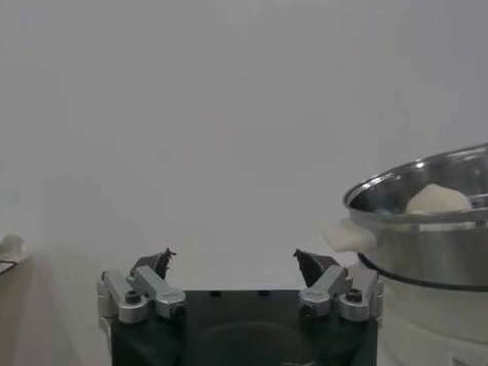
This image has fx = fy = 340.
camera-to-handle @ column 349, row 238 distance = 0.380 metres
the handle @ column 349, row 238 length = 0.063 metres
